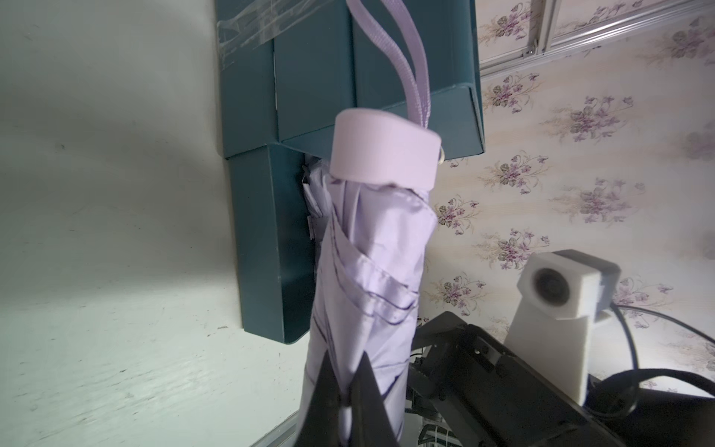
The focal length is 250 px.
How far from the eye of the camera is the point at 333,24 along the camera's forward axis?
0.181 meters

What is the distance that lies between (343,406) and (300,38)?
0.225 metres

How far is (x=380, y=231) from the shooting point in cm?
8.1

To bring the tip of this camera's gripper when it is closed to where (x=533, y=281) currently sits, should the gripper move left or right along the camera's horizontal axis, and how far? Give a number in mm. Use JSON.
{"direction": "right", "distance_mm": 122}

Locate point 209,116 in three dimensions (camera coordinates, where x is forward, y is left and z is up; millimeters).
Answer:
(244, 140, 96)

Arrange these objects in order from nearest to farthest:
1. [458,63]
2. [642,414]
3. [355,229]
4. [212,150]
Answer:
[355,229] < [458,63] < [642,414] < [212,150]

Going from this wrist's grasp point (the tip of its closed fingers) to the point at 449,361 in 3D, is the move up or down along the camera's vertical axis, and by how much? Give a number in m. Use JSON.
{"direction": "down", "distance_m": 0.056}

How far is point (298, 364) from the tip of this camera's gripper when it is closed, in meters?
0.277

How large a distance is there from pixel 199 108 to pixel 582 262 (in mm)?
327

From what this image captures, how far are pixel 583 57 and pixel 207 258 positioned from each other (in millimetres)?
1032

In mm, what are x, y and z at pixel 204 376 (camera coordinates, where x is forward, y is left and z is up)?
(226, 134, -131)

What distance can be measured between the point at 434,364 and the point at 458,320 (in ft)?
0.135

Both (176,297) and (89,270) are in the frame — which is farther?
(176,297)

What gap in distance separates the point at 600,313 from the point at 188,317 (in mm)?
309

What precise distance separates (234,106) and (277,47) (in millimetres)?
66

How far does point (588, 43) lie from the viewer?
2.267 feet

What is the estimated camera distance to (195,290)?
0.224 m

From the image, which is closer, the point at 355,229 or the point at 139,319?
the point at 355,229

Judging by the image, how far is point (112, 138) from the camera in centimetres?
18.0

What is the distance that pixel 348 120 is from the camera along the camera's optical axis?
0.077m

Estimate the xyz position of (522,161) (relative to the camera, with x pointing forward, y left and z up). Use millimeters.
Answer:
(765, -520, 170)

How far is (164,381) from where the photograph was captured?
0.199 meters

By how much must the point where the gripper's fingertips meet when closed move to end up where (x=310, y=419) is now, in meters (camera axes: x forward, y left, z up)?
(-0.031, 0.011, 0.003)

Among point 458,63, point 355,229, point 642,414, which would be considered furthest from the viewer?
point 642,414

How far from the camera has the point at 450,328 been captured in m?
0.210

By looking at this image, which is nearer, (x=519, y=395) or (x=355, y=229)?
(x=355, y=229)

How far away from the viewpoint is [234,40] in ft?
0.772
